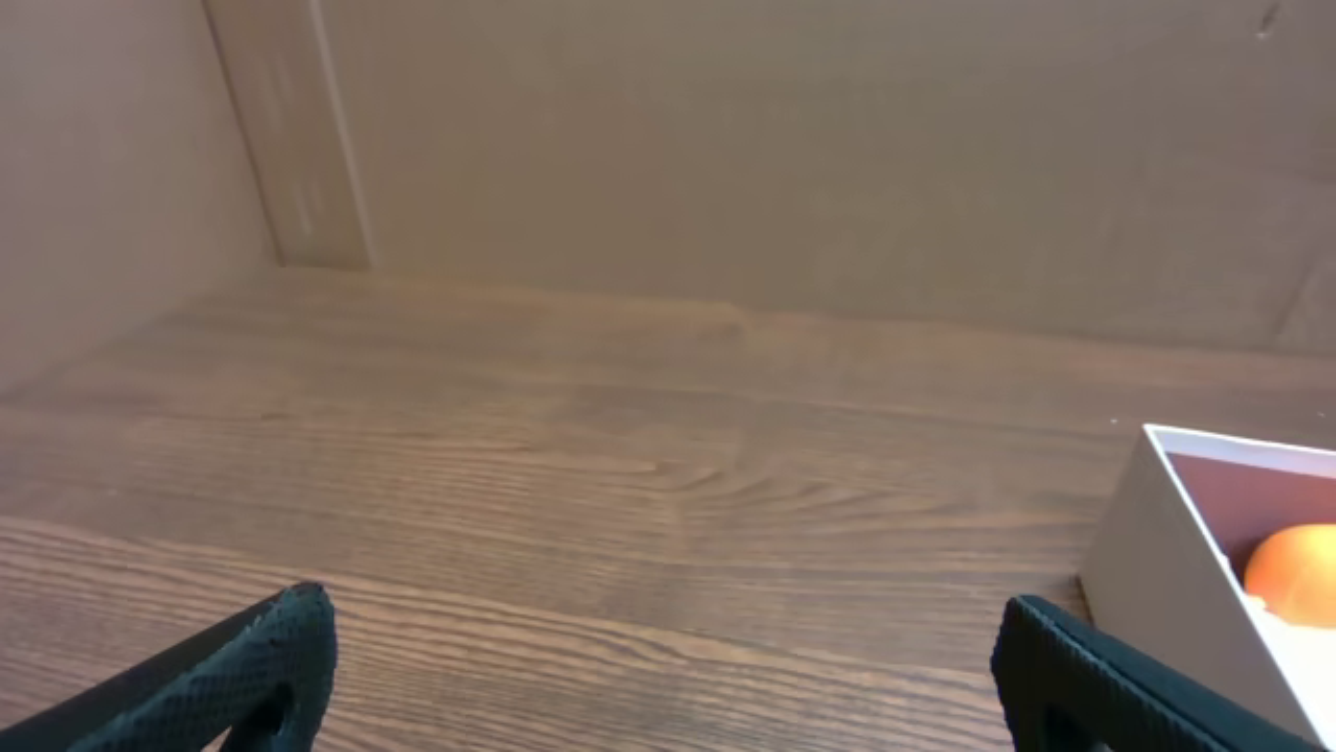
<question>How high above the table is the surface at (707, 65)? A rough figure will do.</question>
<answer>20 centimetres</answer>
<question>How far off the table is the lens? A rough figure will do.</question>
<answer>25 centimetres</answer>
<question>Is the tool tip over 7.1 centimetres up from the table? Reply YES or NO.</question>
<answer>YES</answer>
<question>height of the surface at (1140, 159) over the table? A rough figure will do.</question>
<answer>15 centimetres</answer>
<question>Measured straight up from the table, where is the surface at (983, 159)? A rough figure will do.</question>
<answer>14 centimetres</answer>
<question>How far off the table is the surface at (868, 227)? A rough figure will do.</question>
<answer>8 centimetres</answer>
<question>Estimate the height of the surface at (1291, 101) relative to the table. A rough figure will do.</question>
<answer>19 centimetres</answer>
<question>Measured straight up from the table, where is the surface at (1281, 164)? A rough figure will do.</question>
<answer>15 centimetres</answer>
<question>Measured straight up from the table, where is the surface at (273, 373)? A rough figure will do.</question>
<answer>0 centimetres</answer>
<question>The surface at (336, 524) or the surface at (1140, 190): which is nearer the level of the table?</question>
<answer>the surface at (336, 524)</answer>
